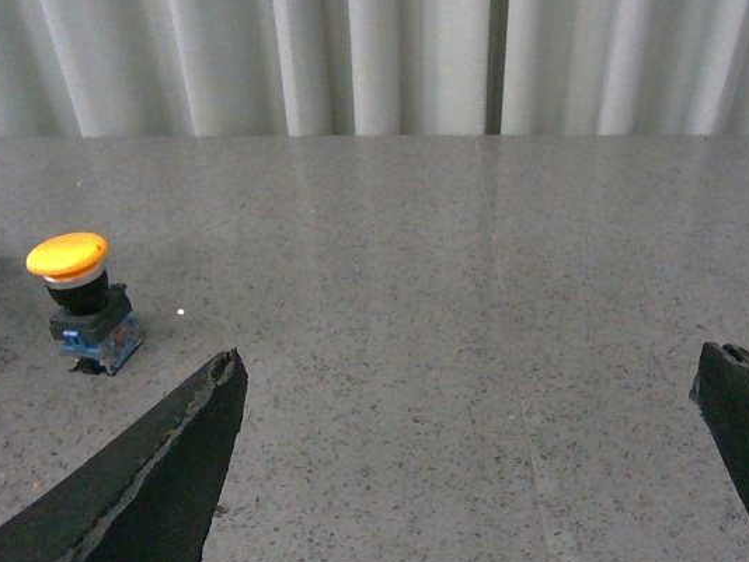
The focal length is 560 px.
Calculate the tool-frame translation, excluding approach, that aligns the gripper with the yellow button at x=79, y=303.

left by 18.6cm, down by 11.0cm

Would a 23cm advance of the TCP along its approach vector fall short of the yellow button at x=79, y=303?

no

